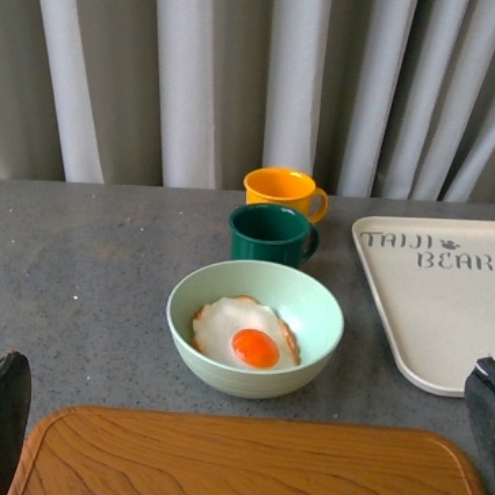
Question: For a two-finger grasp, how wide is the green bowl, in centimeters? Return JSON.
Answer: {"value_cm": 12.2}

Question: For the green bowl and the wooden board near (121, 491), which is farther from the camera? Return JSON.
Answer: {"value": "green bowl"}

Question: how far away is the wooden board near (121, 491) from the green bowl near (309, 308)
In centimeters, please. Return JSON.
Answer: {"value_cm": 19.9}

